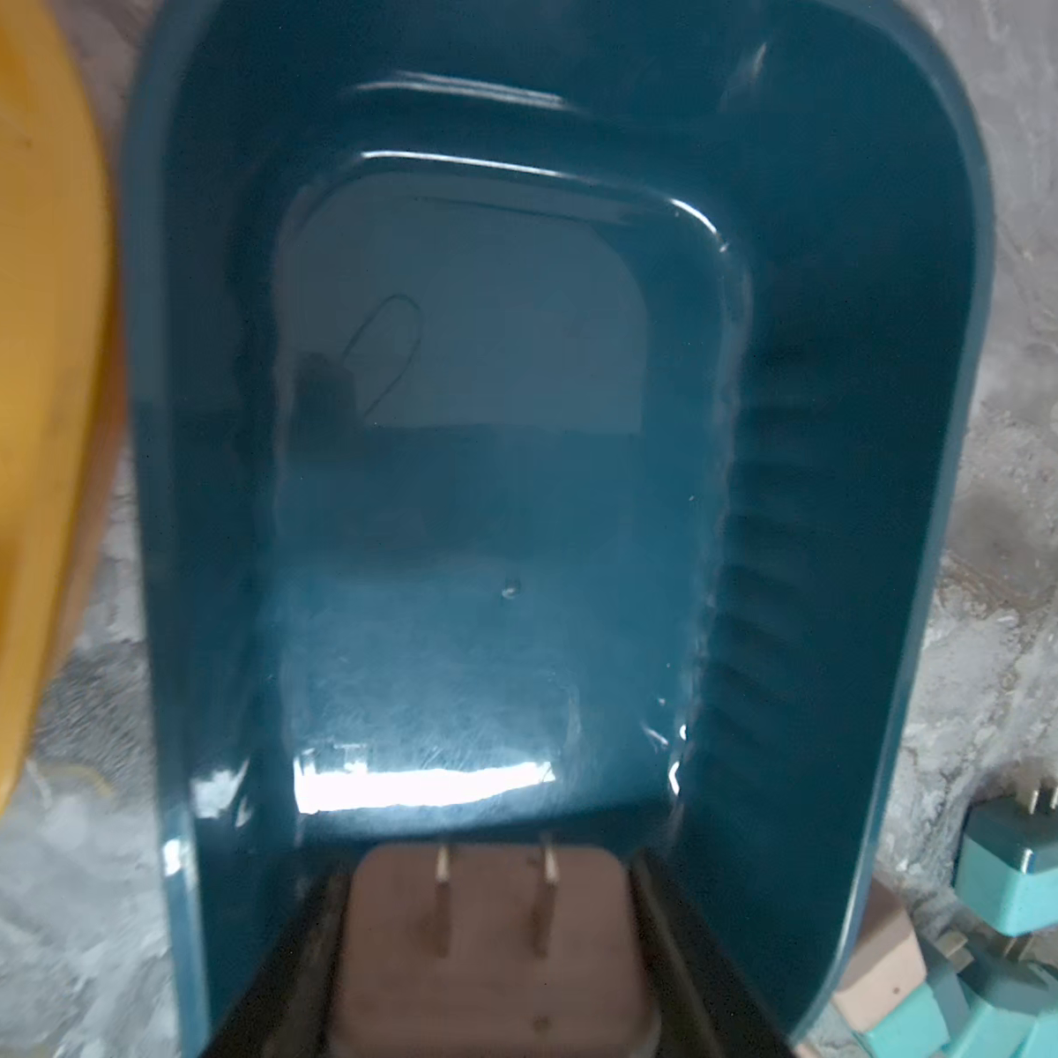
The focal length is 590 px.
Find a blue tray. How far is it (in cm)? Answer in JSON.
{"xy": [561, 273], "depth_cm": 16.4}
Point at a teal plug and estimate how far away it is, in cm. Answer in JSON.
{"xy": [1025, 853], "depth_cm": 24.6}
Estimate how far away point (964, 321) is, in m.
0.124
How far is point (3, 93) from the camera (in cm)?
12.4
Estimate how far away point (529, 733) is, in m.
0.194
